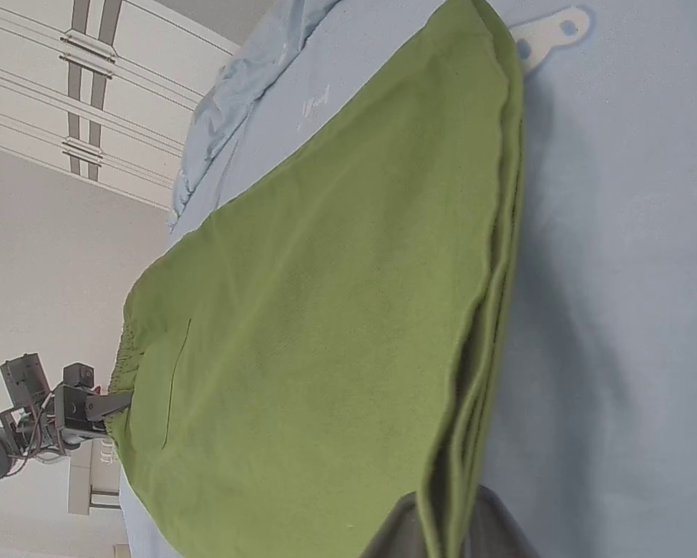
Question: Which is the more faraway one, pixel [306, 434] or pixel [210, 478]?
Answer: pixel [210, 478]

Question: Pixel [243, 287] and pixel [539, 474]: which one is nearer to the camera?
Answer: pixel [539, 474]

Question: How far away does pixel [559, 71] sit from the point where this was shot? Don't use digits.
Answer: one hundred seven millimetres

